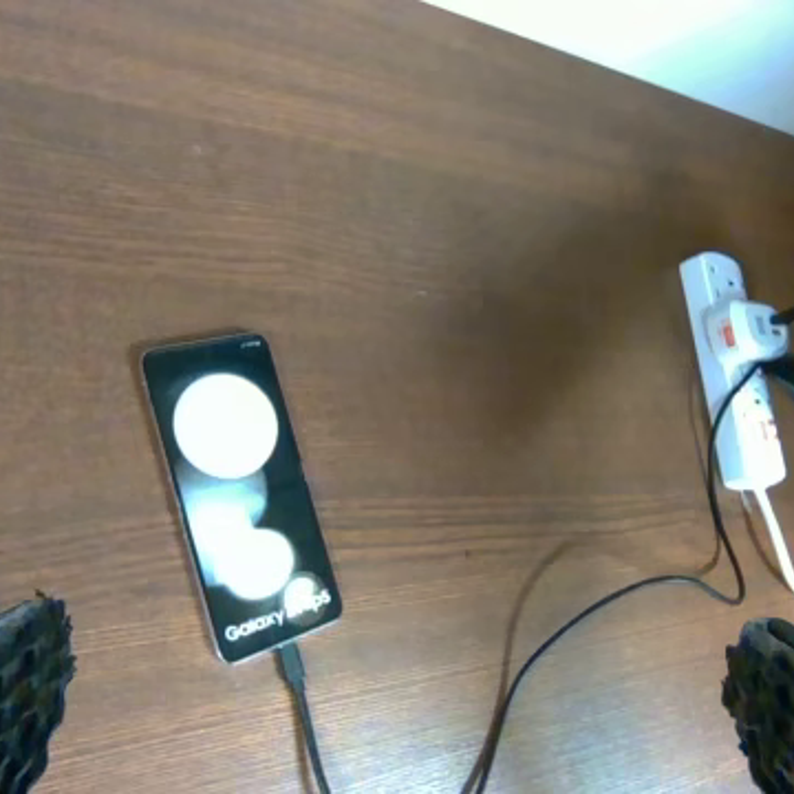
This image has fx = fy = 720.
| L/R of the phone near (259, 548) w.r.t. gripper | Left. |
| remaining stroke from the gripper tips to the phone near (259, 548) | 23.3 cm. |
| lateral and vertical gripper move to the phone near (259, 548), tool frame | Left 8.1 cm and down 16.4 cm. |
